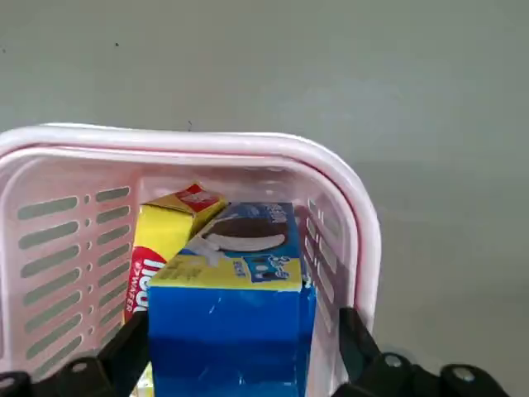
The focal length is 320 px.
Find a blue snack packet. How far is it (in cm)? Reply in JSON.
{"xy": [235, 323], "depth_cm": 12.1}
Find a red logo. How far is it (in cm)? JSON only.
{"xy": [142, 267], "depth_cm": 20.9}
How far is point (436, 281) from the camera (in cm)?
29.4
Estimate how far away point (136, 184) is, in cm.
28.7
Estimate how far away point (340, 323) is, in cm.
12.8
